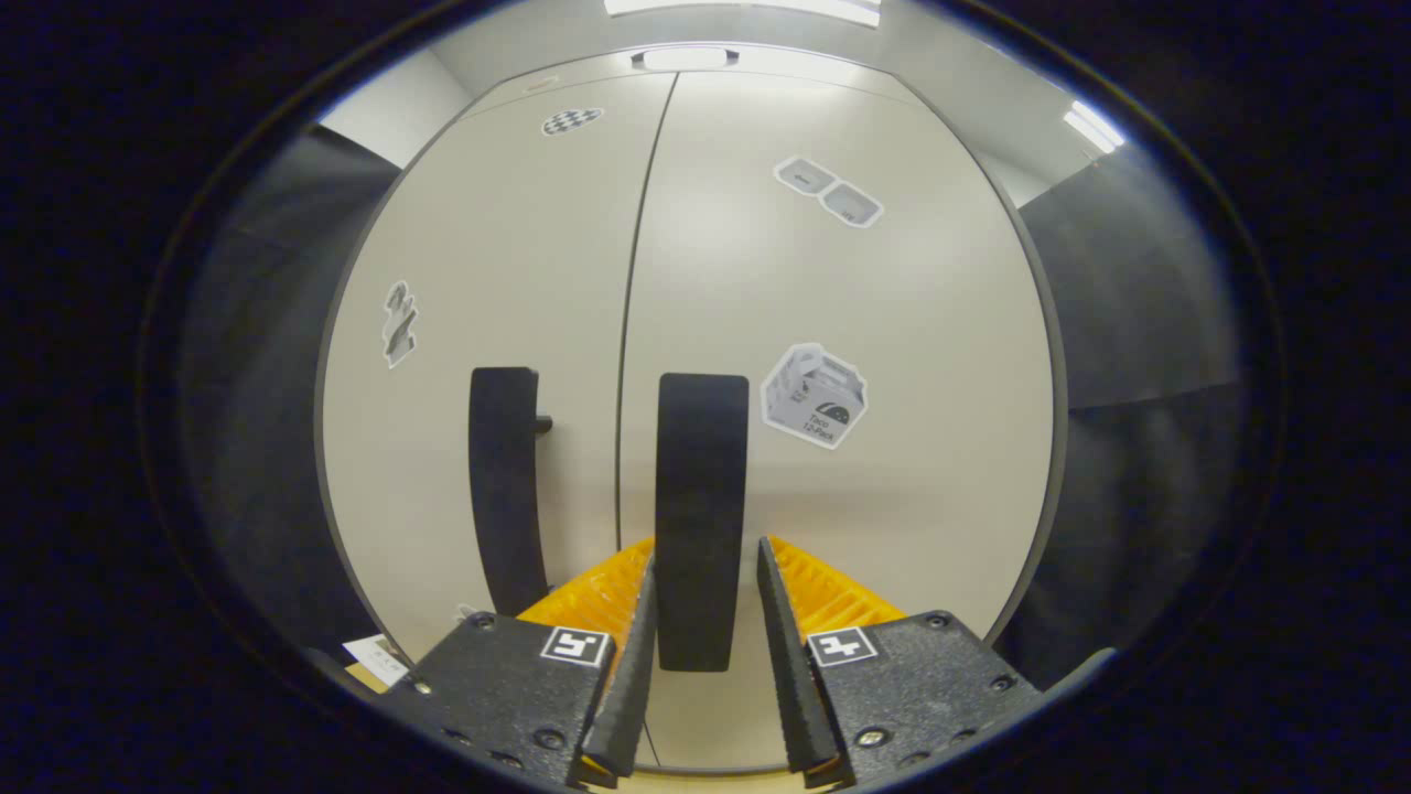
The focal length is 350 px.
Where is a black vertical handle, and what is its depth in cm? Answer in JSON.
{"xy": [702, 400], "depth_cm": 11.1}
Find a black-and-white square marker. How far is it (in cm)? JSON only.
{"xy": [840, 646], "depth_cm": 5.9}
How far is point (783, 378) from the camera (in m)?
0.148
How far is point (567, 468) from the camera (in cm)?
14.9
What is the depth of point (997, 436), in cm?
14.4
